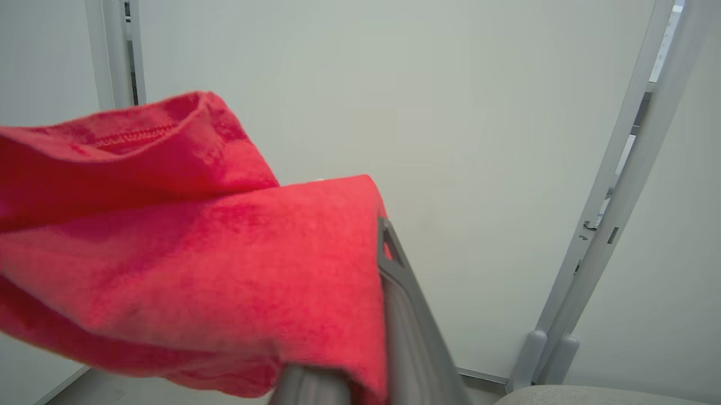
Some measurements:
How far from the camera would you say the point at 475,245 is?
Estimated at 22.7in.
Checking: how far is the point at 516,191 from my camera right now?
20.9in from the camera.
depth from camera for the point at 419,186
The point at 419,186 sits about 22.2in away.
